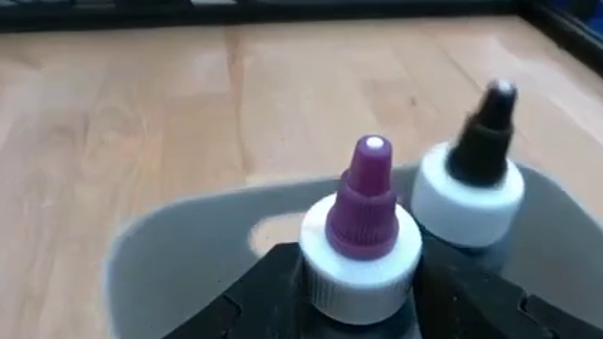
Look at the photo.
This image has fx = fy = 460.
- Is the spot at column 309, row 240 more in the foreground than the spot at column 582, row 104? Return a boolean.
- true
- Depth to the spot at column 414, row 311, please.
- 104 mm
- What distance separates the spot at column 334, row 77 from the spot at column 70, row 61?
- 204 mm
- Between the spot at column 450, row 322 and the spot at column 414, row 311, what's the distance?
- 24 mm
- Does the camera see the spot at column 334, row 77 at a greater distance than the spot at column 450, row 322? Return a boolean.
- true
